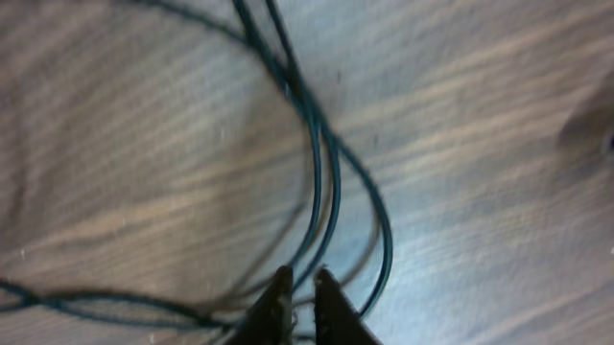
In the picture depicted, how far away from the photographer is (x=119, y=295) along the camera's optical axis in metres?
0.18

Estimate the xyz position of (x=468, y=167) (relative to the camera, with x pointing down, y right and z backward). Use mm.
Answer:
(-3, 87, -169)

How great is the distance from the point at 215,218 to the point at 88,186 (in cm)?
6.9

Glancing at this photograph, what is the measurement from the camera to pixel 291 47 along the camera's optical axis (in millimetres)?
149

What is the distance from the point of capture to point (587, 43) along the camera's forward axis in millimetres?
153

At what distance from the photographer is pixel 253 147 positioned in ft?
0.53

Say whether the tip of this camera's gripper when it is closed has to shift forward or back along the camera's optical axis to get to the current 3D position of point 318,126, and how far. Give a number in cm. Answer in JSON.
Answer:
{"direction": "forward", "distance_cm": 6.5}

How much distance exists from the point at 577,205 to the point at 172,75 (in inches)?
9.12

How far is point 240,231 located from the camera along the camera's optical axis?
17.5 centimetres

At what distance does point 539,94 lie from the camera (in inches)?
6.26

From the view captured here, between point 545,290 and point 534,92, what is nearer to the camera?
point 534,92

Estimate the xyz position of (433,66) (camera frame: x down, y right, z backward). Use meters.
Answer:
(-0.053, 0.062, -0.154)

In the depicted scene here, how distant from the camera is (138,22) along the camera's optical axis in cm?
14.4

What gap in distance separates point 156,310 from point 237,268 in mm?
58

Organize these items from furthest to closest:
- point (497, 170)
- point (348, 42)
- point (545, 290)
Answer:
point (545, 290) → point (497, 170) → point (348, 42)

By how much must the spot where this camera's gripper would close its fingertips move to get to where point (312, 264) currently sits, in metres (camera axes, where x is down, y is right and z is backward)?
(0.020, 0.003, -0.087)

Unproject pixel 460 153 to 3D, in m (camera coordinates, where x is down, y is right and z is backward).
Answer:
(-0.011, 0.082, -0.166)

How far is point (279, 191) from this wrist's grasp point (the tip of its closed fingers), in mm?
79

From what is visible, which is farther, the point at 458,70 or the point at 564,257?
the point at 564,257

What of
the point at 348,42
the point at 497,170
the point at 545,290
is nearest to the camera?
the point at 348,42

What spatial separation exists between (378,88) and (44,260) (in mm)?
208

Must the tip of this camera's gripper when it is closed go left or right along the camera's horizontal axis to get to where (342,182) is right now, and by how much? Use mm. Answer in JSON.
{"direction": "right", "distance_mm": 19}

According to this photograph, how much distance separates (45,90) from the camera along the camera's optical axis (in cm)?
15.1

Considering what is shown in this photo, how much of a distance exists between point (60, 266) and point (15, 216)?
0.04m

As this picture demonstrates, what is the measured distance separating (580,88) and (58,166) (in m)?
0.27

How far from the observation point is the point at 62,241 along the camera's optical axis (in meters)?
0.17
